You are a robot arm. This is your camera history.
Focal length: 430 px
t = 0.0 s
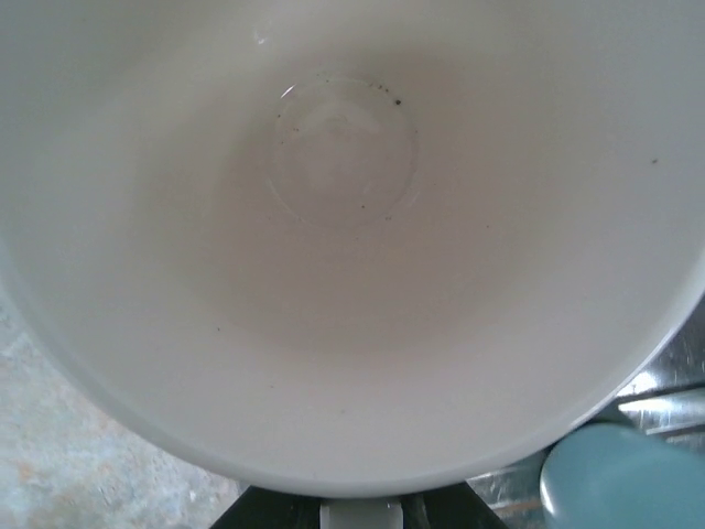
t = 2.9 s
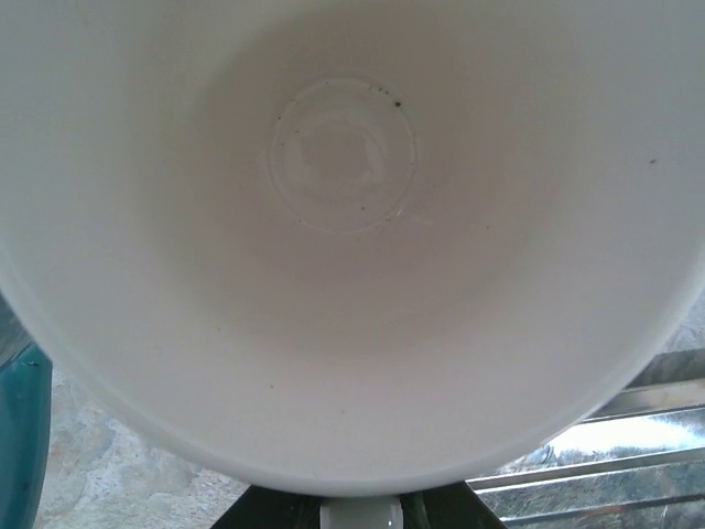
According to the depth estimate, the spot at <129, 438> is 7 inches from the camera.
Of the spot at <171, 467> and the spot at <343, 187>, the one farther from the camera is the spot at <171, 467>.
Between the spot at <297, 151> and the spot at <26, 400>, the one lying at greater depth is the spot at <297, 151>.
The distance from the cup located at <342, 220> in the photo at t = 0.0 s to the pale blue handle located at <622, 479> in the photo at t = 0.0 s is 6 inches.
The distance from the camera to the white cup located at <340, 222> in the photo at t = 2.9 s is 6 inches.
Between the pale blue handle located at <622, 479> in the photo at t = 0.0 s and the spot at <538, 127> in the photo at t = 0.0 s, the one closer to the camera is the spot at <538, 127> in the photo at t = 0.0 s.
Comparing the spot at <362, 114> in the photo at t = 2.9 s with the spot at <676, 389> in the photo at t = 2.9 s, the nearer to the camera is the spot at <362, 114> in the photo at t = 2.9 s.
